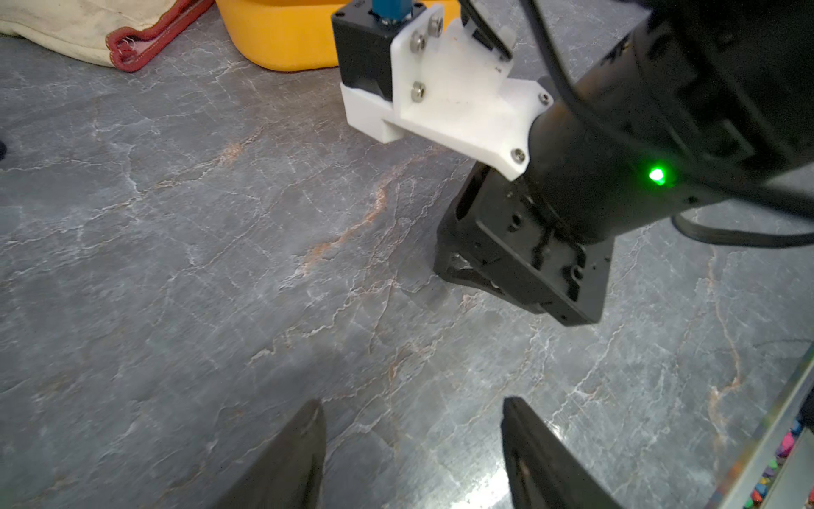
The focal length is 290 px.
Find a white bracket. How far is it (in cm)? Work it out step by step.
Position in the image: (476, 112)
Edge pixels: (391, 61), (526, 166)
Size in pixels = √((526 - 391)² + (166 - 61)²) = 171 px
Physical size ≈ 6.1 cm
Depth = focal length × physical size / size in pixels = 290 × 6.1 / 171 = 10.3 cm
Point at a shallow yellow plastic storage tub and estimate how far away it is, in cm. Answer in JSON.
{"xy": [281, 32], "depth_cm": 21.8}
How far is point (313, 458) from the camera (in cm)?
8.8
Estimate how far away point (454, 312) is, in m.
0.197
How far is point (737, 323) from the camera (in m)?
0.246
